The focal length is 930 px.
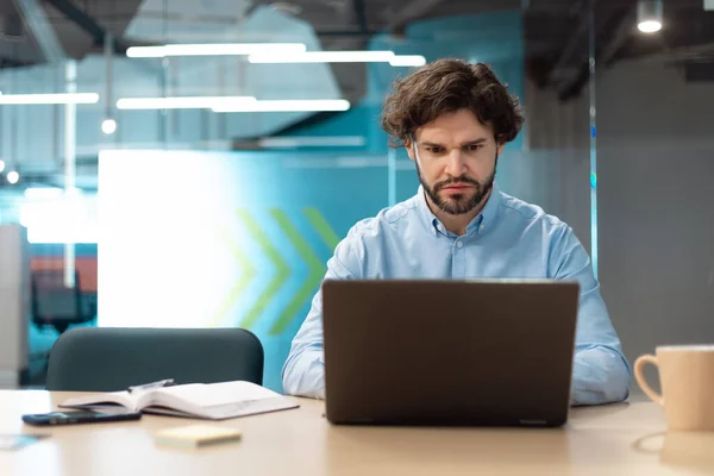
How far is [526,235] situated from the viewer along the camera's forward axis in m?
2.42

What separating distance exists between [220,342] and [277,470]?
1053 mm

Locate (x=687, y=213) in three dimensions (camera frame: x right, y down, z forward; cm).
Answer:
(180, -13, 508)

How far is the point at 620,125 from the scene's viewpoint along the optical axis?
5.09 metres

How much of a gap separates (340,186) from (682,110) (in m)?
1.92

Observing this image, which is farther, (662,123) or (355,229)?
(662,123)

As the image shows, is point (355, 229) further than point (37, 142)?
No

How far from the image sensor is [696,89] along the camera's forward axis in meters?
5.09

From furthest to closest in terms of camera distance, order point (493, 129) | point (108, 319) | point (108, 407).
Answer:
point (108, 319)
point (493, 129)
point (108, 407)

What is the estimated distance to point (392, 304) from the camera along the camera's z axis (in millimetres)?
1338

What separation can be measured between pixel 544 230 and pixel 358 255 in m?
0.49

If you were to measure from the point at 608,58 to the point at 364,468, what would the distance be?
4406mm

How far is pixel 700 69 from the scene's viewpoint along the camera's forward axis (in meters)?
5.10

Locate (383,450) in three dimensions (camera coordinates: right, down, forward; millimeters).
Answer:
(36, 286, 1255)

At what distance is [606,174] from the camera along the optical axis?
16.7 ft

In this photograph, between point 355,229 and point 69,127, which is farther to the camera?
point 69,127

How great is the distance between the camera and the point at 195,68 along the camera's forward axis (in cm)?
520

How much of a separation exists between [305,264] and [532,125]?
145 cm

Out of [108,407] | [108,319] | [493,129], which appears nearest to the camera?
[108,407]

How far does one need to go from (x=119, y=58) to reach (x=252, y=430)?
419 centimetres

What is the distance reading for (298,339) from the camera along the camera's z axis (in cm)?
210

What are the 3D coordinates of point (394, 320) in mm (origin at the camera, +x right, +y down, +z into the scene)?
(54, 119, 1344)

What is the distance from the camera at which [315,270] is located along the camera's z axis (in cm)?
503
